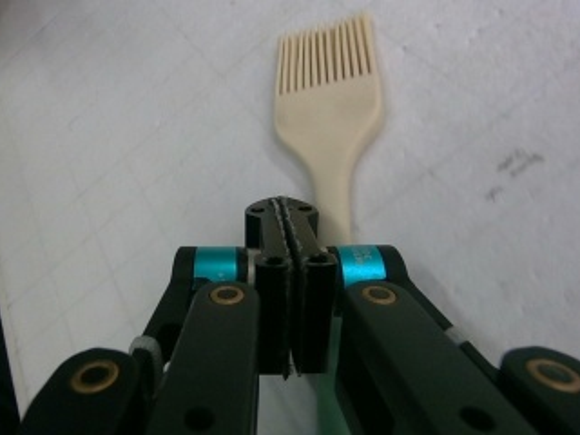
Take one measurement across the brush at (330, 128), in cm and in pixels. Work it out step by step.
True span ≈ 3.0 cm
Edges: (274, 128), (379, 128)
Span in the image = 379 − 274 = 105 px
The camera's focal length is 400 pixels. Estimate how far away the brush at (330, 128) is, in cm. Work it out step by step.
Depth = focal length × true span / span in the image = 400 × 3.0 / 105 = 11.4 cm
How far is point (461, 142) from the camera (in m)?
0.10
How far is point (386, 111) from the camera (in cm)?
11.5
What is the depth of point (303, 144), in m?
0.11
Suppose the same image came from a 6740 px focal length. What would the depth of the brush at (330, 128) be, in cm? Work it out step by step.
Depth = focal length × true span / span in the image = 6740 × 3.0 / 105 = 192.6 cm
